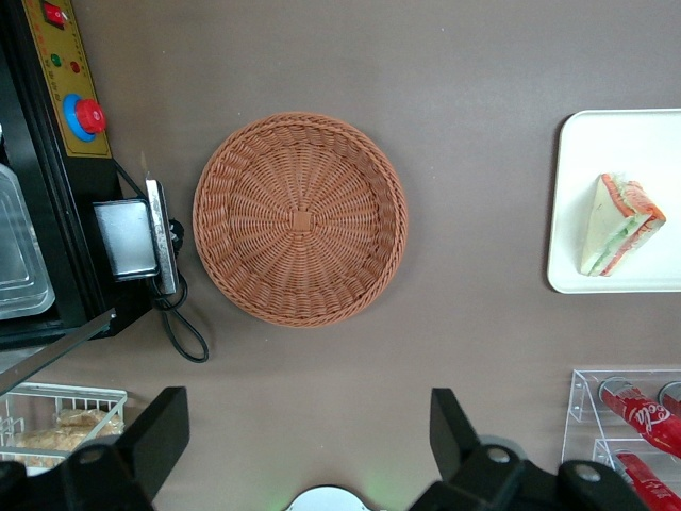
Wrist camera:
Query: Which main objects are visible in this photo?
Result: A woven basket, a sandwich, a plate, red cans, a clear rack, a white wire basket, a black appliance and a cable.
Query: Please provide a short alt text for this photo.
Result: An overhead view of a grey surface holding a round wicker basket, a sandwich on a white plate, red cans and a black appliance.
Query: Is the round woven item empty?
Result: Yes, it is empty.
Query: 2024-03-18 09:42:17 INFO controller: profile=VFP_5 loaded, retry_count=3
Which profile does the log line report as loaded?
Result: The log line reports that the profile VFP_5 was loaded.
Query: What distance is the basket at 299,217 from the camera at (m)? Format: JSON
Result: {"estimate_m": 0.592}
